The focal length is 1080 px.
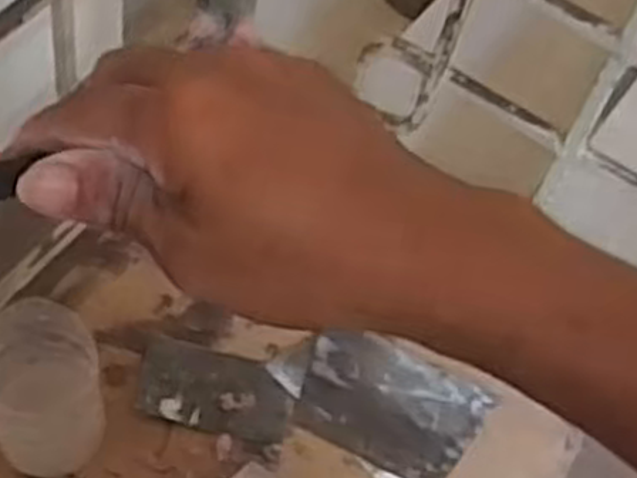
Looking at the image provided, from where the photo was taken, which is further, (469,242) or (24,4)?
(24,4)

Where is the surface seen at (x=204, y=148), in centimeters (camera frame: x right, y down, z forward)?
(-3.1, -2.4, 29.2)

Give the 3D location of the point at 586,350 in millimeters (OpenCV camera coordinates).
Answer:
(71, 30, 300)

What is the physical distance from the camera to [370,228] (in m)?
0.29

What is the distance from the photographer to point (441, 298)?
294 millimetres

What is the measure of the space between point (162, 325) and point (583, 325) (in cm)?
59.8

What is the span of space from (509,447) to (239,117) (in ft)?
1.98

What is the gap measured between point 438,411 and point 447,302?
1.889ft

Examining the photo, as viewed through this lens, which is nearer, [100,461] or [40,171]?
[40,171]

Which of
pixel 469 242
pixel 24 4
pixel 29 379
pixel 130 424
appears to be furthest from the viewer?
pixel 130 424

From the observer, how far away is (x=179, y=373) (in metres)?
0.83

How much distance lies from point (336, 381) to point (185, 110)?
57.7cm

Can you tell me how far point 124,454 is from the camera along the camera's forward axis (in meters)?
0.80

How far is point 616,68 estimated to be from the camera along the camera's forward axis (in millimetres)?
677

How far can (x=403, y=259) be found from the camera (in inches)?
11.53

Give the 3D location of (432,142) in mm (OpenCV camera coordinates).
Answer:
(134, -114, 1323)

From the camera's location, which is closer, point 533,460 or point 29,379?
point 29,379

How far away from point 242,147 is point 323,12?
5.238 feet

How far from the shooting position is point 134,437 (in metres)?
0.81

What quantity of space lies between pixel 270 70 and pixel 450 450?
57.0 cm

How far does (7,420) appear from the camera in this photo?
740 mm

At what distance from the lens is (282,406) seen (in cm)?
82.9

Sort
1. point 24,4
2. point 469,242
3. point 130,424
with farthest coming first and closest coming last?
point 130,424
point 24,4
point 469,242
